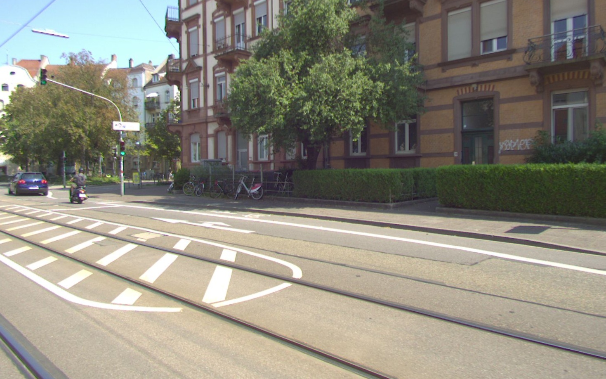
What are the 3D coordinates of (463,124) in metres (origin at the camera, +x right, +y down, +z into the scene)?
(6.54, -2.60, 16.76)

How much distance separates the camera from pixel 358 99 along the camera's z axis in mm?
13201

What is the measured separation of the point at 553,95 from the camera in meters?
14.4

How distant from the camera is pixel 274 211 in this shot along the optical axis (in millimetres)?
14312

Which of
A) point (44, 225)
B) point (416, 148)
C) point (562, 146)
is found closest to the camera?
point (44, 225)

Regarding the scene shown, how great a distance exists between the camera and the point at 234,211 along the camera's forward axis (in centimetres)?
1470

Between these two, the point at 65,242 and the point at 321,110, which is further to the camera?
the point at 321,110

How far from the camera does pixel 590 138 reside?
13.9 meters

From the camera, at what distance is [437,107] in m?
17.1

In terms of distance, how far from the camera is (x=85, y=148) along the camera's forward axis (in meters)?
39.8

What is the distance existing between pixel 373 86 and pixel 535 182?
18.4 ft

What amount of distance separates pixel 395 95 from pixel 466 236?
6.06 metres

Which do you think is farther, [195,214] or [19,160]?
[19,160]

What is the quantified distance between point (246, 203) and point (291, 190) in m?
2.46

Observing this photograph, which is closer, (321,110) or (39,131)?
(321,110)

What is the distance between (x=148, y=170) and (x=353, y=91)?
64287 millimetres

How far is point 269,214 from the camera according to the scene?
13.5m

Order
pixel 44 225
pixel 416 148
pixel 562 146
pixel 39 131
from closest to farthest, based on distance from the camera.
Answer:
pixel 44 225 < pixel 562 146 < pixel 416 148 < pixel 39 131

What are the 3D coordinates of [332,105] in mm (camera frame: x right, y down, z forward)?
(1000, -2751, 13824)

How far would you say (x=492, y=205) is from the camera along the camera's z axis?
1067 cm

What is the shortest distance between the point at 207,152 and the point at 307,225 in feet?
60.7

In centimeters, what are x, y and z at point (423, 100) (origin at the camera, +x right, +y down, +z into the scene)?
(434, -313, 1480)

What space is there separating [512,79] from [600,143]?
172 inches
